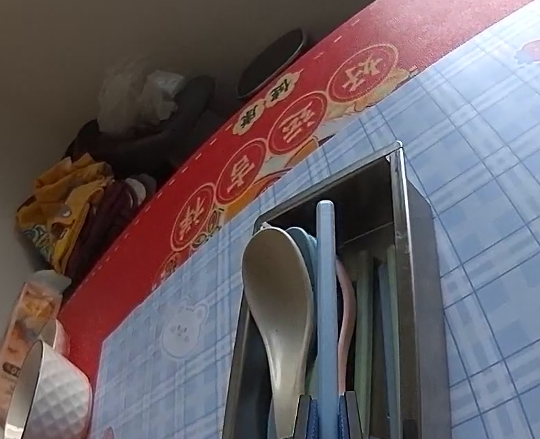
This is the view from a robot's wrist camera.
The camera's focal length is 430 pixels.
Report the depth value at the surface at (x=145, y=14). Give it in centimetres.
105.2 centimetres from the camera.
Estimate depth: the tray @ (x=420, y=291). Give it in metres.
I'd say 0.151 metres.
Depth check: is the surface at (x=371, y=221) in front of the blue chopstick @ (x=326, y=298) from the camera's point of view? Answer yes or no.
no
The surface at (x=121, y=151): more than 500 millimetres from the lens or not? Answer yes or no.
yes
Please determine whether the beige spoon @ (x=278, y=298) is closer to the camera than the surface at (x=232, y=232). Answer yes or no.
yes
